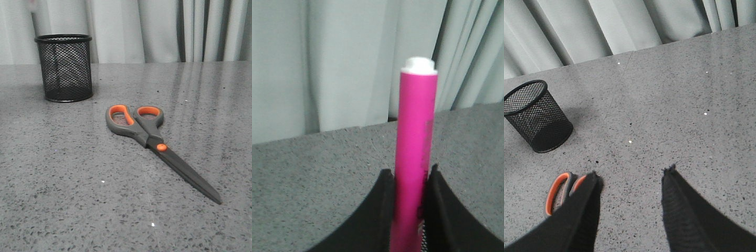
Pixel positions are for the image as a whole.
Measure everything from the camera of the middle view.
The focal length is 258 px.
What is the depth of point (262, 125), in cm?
35.2
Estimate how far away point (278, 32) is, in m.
0.295
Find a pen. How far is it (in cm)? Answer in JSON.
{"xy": [412, 158], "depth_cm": 9.5}
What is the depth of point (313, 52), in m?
0.363
